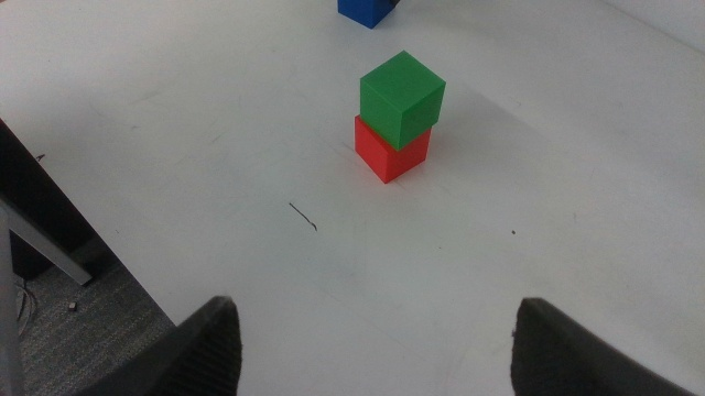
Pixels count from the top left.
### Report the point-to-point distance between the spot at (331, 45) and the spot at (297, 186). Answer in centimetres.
19 cm

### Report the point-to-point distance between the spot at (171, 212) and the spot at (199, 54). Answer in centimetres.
20 cm

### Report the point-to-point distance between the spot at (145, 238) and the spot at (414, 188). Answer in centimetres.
25 cm

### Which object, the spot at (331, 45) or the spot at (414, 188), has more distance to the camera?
the spot at (331, 45)

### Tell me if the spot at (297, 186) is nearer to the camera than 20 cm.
nope

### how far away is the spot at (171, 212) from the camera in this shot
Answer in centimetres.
46 cm

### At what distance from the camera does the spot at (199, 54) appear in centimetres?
56 cm

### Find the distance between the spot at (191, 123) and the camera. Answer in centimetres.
52 cm

